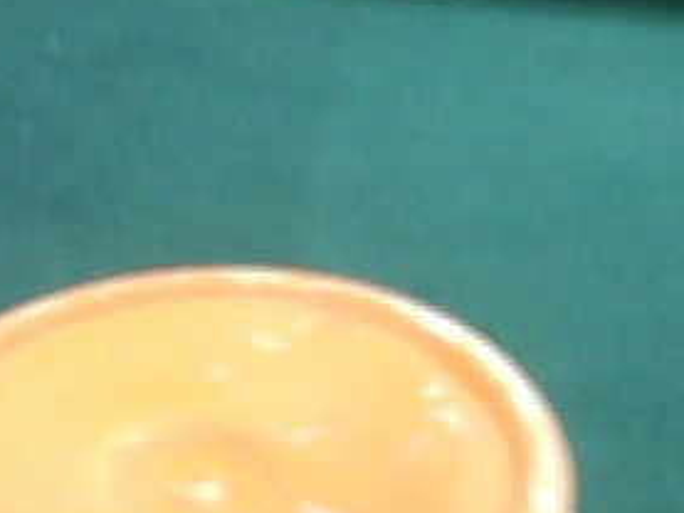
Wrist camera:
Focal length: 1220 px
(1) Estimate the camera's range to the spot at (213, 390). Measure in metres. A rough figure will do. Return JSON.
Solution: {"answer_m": 0.09}
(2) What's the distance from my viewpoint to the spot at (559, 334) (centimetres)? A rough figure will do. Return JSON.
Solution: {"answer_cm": 56}
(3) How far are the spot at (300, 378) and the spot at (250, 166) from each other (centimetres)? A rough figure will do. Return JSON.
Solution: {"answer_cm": 58}
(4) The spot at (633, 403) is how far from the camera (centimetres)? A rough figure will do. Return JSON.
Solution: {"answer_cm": 52}
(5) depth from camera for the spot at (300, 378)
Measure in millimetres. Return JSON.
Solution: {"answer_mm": 89}
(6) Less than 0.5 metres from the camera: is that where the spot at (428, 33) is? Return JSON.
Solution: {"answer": false}
